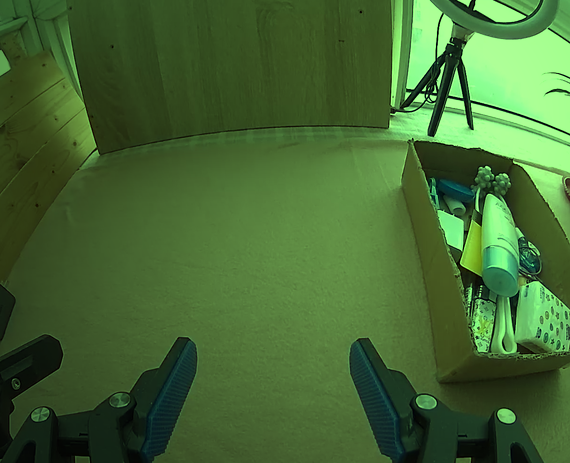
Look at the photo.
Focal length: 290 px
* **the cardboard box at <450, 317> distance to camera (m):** 0.183
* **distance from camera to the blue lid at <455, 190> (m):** 0.296
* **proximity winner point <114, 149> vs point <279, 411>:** point <279, 411>
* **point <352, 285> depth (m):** 0.255
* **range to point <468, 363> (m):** 0.150
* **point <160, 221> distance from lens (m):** 0.330
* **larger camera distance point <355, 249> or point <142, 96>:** point <142, 96>
